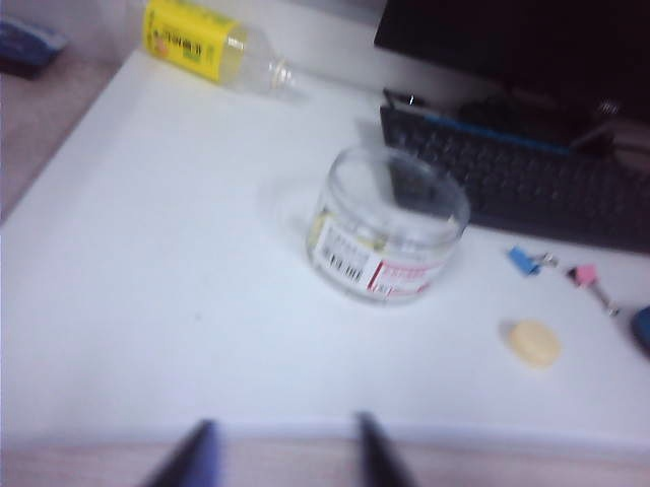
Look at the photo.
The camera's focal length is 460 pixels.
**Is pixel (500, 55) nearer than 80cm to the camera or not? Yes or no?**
Yes

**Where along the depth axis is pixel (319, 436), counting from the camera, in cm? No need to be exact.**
24cm

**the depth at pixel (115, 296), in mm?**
258mm

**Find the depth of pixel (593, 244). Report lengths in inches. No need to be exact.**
17in

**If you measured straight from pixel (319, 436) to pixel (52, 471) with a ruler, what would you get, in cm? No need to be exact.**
12cm

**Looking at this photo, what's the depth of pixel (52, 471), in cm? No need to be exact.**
20cm

